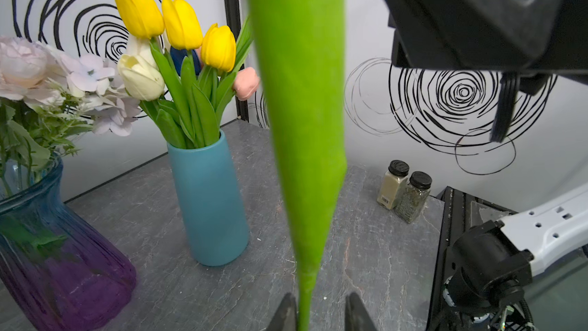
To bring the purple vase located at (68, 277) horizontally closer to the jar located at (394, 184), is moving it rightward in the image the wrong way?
no
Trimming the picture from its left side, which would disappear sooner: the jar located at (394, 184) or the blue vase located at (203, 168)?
the blue vase
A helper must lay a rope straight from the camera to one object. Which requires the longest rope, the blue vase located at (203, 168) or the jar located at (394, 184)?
the jar
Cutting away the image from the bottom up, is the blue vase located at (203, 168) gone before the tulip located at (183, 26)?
yes
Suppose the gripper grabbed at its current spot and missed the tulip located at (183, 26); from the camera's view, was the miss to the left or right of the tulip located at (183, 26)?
right
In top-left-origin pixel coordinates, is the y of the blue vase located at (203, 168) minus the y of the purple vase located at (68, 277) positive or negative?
negative
